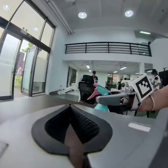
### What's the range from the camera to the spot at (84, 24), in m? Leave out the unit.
3.6

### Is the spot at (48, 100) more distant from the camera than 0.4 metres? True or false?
true

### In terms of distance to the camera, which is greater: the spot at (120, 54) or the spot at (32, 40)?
spot at (120, 54)

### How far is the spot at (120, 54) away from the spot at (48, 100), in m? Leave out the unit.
4.5

